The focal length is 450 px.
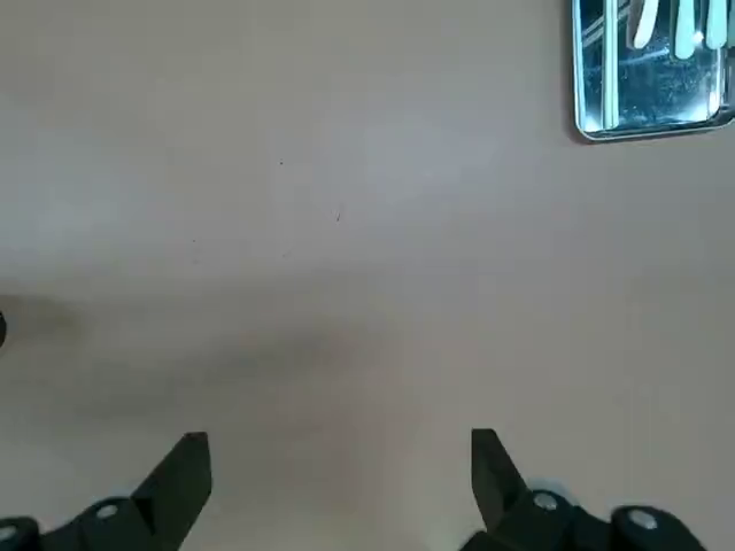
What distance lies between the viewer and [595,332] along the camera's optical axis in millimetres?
597

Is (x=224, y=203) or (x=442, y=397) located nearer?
(x=224, y=203)

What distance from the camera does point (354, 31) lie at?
1.770ft

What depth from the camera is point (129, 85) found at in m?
0.547

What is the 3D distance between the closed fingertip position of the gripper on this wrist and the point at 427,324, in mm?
448

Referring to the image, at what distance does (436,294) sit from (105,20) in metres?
0.533

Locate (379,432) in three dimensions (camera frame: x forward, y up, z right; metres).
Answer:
(0.617, -0.215, 0.015)

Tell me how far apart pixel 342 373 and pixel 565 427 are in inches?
12.61

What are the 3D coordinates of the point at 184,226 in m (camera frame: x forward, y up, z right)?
(0.574, 0.066, -0.239)

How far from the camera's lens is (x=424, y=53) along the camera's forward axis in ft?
1.784

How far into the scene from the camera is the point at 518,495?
105 mm

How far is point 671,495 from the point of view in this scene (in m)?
0.633

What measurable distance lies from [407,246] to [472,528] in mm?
421

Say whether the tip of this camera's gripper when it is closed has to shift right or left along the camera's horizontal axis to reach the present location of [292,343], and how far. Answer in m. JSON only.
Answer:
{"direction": "left", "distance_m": 0.095}

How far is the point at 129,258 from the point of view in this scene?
1.901 ft

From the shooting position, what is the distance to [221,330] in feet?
1.950

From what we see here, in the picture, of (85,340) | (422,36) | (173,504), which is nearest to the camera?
(173,504)

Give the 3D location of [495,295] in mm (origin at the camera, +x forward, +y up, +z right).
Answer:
(589, -24, 168)

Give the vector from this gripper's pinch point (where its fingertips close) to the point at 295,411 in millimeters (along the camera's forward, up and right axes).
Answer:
(456, -130, -92)

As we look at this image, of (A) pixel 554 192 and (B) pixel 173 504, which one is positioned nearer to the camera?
(B) pixel 173 504

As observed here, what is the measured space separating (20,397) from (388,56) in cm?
67.0

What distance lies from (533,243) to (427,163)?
173 millimetres

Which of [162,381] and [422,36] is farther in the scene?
[162,381]

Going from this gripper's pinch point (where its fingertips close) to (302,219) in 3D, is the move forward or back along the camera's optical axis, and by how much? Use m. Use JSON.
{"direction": "forward", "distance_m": 0.418}

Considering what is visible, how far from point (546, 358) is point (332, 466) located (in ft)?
1.088

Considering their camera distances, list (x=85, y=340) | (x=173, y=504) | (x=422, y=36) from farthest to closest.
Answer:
(x=85, y=340) → (x=422, y=36) → (x=173, y=504)

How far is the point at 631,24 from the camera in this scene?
0.538 m
